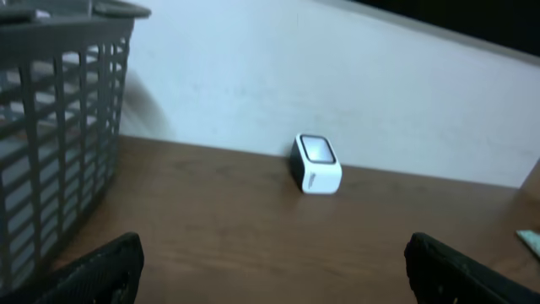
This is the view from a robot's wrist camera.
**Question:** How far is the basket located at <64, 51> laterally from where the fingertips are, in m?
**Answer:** Left: 0.16 meters

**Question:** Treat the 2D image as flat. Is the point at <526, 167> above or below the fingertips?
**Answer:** Above

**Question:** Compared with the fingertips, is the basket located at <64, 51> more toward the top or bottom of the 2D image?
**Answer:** Top

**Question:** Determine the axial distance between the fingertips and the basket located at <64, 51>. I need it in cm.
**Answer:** 16 centimeters

